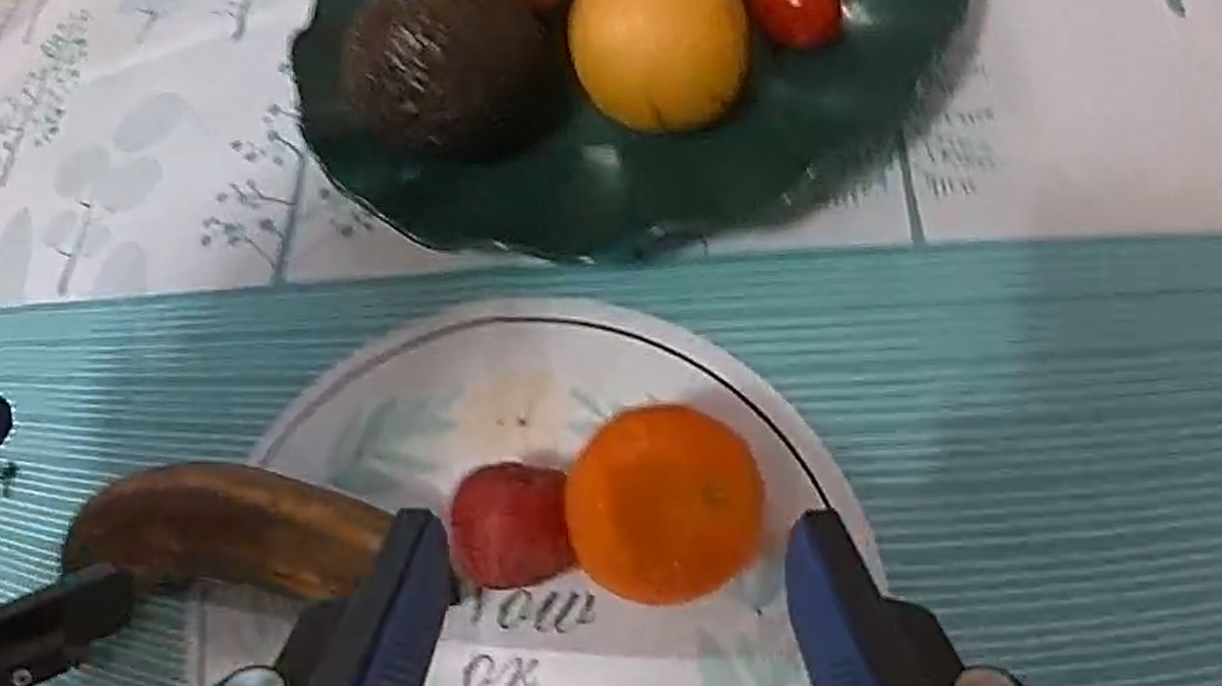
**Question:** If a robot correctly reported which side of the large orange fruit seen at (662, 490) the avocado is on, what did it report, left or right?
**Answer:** left

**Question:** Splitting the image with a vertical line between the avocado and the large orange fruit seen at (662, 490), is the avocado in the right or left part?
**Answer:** left

